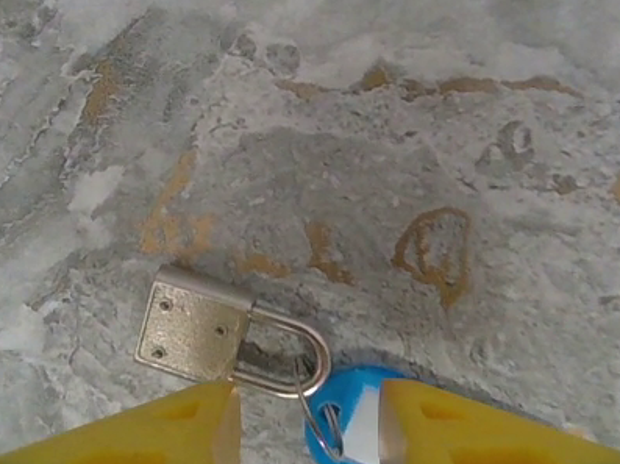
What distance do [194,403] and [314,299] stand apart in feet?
0.11

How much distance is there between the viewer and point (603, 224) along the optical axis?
0.334 feet

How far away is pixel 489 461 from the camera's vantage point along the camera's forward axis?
0.07 metres

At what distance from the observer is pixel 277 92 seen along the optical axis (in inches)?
4.08

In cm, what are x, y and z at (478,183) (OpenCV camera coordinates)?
(2.8, -0.8, 10.3)

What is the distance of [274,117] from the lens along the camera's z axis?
0.342 feet

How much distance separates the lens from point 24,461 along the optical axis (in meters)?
0.07

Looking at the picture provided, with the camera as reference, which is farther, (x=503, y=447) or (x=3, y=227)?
(x=3, y=227)

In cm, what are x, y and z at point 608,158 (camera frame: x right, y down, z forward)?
(4.9, -1.2, 10.0)

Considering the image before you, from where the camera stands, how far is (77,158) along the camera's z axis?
0.11 m

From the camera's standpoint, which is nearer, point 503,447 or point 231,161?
point 503,447

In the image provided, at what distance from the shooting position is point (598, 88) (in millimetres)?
98

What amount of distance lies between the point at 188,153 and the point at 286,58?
0.02 m

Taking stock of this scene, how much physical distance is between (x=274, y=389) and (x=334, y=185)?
0.125 feet

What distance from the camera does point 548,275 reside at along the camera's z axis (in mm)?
104

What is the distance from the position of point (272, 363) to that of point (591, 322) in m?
0.06

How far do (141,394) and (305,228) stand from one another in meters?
0.04

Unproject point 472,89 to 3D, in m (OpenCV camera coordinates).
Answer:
(0.027, -0.024, 0.100)

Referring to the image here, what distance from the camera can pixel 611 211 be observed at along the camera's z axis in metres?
0.10

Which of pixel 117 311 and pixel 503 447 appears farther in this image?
pixel 117 311
